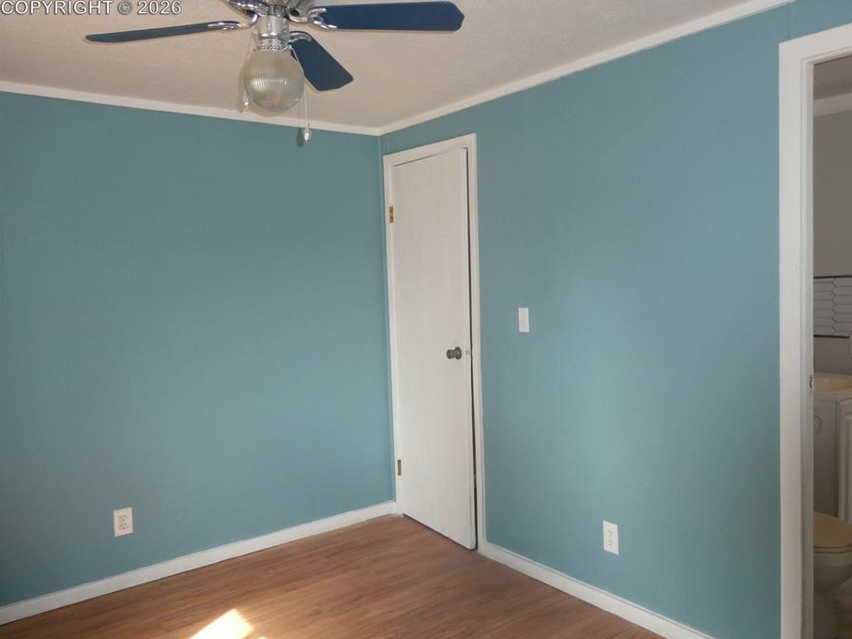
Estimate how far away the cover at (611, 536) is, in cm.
263.7
